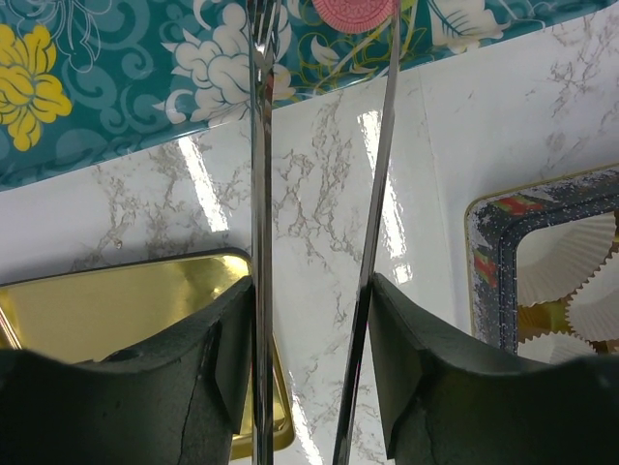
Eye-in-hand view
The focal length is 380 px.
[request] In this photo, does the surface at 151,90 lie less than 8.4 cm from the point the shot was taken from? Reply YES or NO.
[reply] NO
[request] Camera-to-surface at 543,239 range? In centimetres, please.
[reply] 25.4 cm
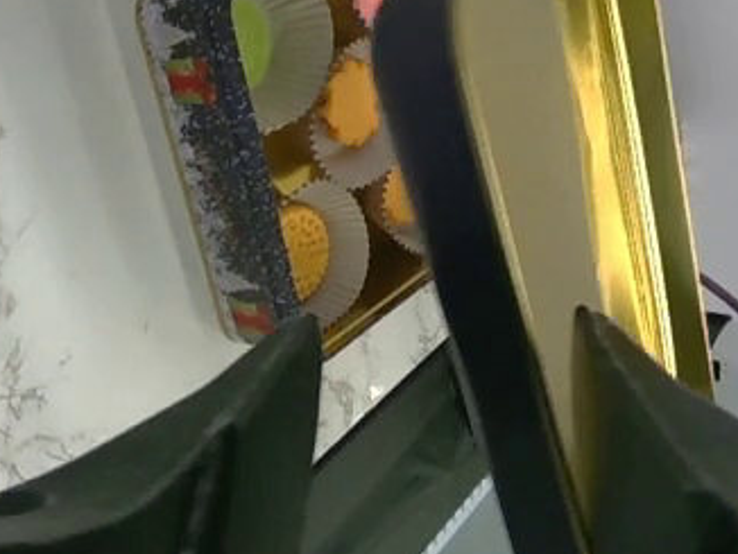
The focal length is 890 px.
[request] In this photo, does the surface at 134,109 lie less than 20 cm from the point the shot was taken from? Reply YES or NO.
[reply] NO
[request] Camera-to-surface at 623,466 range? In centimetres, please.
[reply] 10.1 cm
